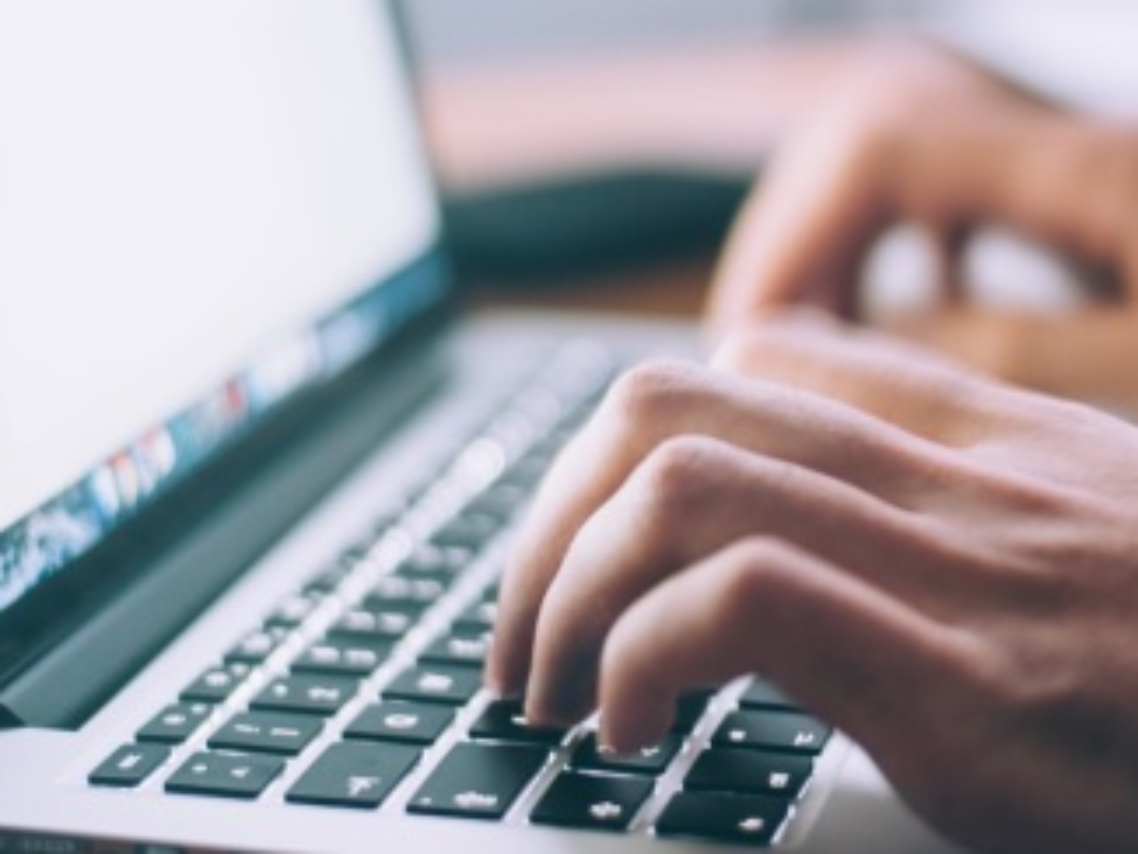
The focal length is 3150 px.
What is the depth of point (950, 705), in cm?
55.2
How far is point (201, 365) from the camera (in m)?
0.706
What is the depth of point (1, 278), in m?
0.641
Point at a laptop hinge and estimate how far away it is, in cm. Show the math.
Location: (215, 547)
Endpoints: (1, 722), (439, 348)
Size in pixels = √((439 − 1)² + (722 − 348)²) = 576 px
True size ≈ 12.5 cm
Distance = focal length × true size / size in pixels = 3150 × 12.5 / 576 = 68.4 cm
